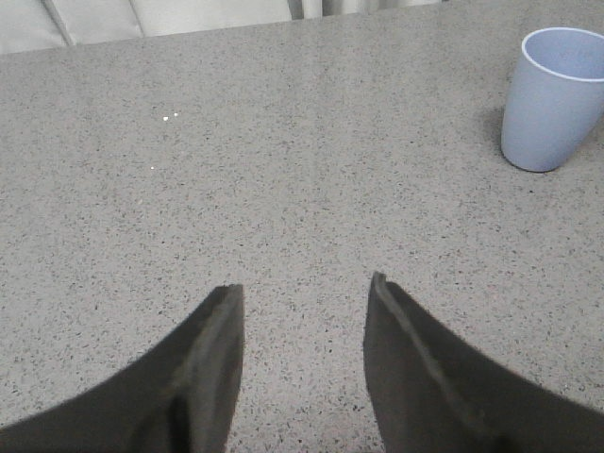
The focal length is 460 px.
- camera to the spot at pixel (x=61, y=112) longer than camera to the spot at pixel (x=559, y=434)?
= yes
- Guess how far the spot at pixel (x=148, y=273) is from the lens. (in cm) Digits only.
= 36.4
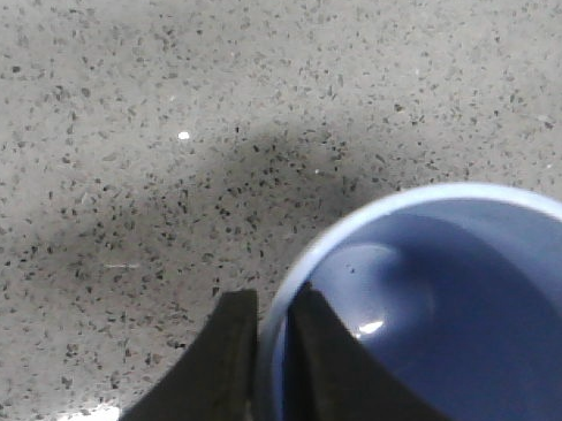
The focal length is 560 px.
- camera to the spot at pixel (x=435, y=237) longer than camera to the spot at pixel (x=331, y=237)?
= yes
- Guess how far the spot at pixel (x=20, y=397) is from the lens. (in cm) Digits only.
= 18.9
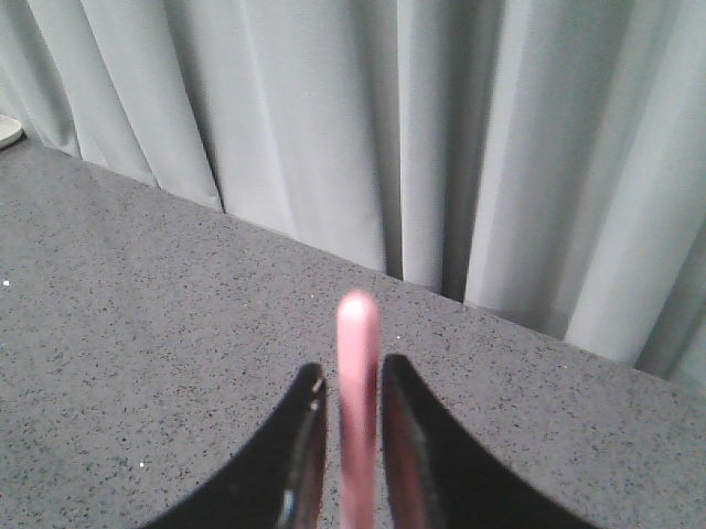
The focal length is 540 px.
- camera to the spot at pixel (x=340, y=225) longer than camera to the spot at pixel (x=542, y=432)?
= yes
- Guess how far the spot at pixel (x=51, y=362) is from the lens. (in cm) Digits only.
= 42.7
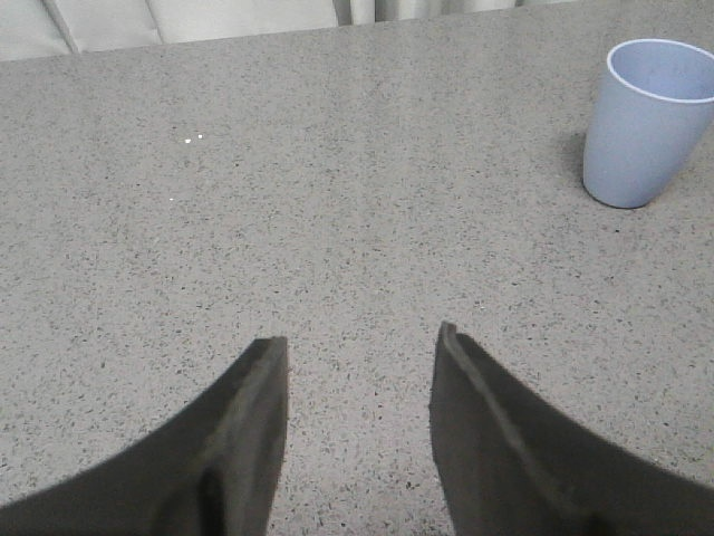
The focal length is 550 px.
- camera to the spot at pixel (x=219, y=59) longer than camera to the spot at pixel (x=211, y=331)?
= yes
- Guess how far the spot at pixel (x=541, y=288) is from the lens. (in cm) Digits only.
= 37.6
